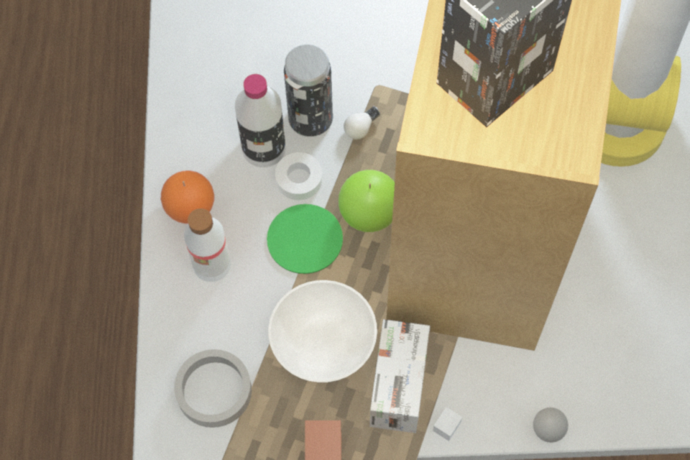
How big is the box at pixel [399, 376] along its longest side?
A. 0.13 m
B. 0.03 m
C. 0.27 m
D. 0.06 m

A

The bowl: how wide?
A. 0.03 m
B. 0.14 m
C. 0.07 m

B

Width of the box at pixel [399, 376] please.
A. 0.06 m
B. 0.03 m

A

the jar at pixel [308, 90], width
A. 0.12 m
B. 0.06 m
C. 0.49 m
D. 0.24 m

B

